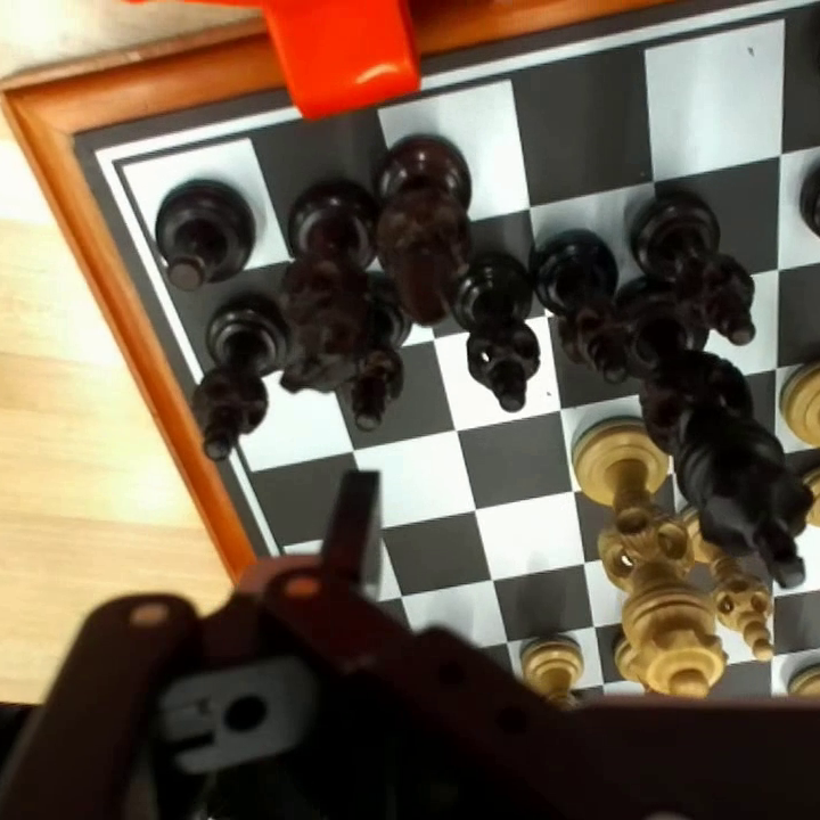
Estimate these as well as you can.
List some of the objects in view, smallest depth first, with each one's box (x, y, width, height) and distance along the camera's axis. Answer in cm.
1. red plastic object: [183, 0, 237, 118]; 18.6 cm
2. black chess piece: [280, 182, 96, 210]; 21.3 cm
3. black chess piece: [640, 350, 173, 237]; 22.9 cm
4. beige wooden chess piece: [573, 419, 152, 279]; 24.0 cm
5. black chess piece: [375, 136, 97, 190]; 24.3 cm
6. black chess piece: [155, 180, 100, 112]; 24.8 cm
7. black chess piece: [631, 192, 124, 153]; 25.7 cm
8. black chess piece: [530, 230, 98, 154]; 26.2 cm
9. black chess piece: [449, 254, 91, 158]; 26.5 cm
10. black chess piece: [192, 296, 97, 164]; 27.1 cm
11. beige wooden chess piece: [682, 507, 92, 154]; 29.7 cm

